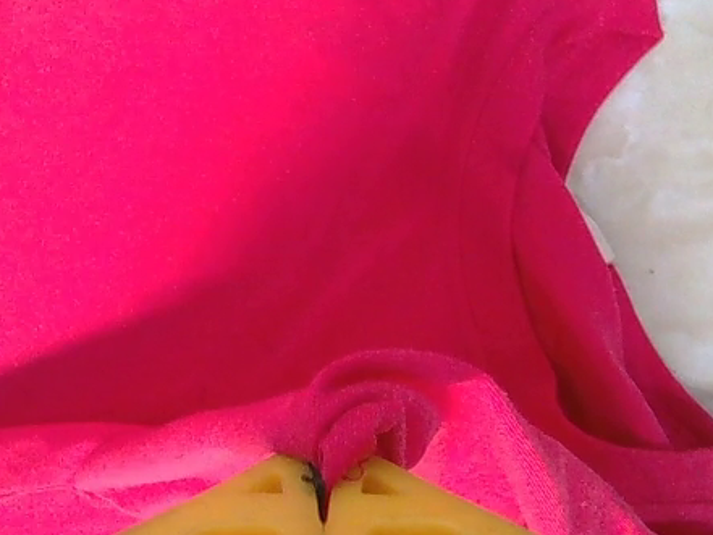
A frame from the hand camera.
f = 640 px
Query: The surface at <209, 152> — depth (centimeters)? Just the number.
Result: 23.6
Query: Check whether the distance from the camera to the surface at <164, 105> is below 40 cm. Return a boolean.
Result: true
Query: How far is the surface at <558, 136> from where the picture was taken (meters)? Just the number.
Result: 0.219
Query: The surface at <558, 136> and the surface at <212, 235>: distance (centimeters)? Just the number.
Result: 12.9
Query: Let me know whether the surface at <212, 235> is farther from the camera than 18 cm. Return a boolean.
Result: true
